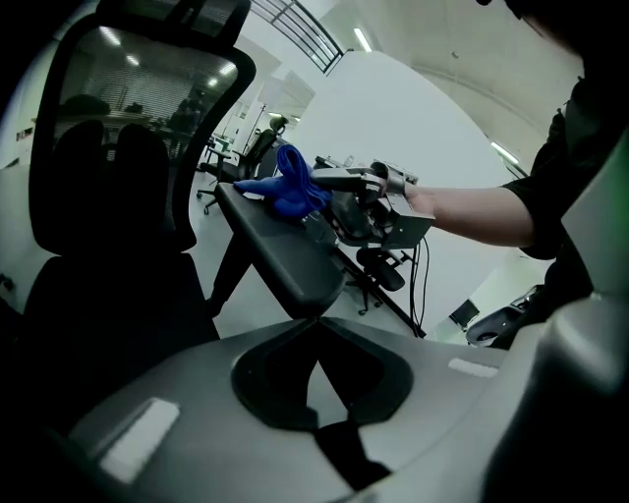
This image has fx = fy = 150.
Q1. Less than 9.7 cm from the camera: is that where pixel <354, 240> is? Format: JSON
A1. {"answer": false}

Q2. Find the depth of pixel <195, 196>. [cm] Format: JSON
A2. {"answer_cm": 145}

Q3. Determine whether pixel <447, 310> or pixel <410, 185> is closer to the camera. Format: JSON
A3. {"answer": "pixel <410, 185>"}

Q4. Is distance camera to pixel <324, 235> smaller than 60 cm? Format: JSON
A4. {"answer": false}

